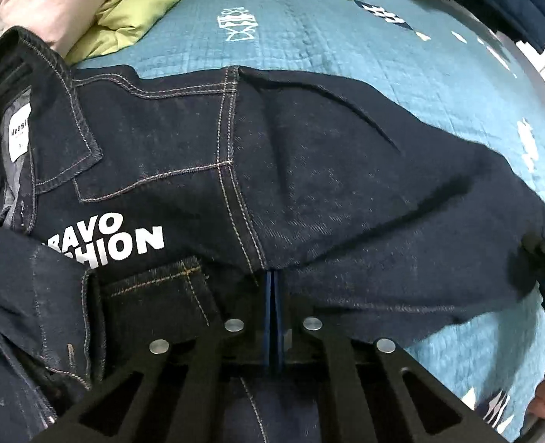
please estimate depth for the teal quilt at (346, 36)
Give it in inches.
7.3 inches.
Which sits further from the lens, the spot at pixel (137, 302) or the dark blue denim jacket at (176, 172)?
The dark blue denim jacket at (176, 172).
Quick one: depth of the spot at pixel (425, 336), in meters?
0.117 meters.
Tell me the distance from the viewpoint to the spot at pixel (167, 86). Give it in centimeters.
14.0 centimeters.
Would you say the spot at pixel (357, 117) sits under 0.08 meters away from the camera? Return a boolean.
False
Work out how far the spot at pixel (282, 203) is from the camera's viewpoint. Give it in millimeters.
117 millimeters.
